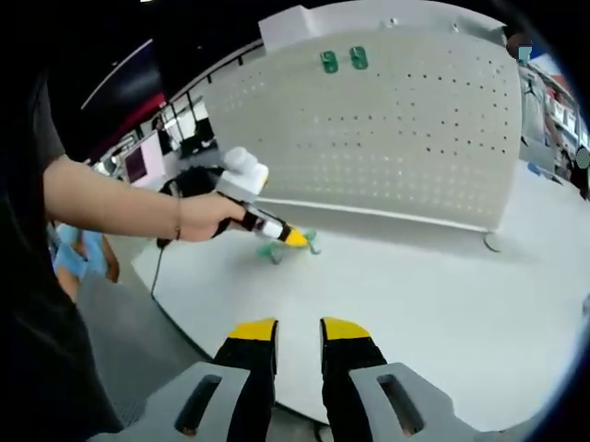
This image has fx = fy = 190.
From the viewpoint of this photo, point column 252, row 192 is 279 millimetres away.
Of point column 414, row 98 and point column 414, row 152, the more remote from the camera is point column 414, row 152.
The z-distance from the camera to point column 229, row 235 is 454 millimetres.
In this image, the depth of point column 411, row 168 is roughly 300 millimetres.
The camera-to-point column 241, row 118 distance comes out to 404 millimetres.
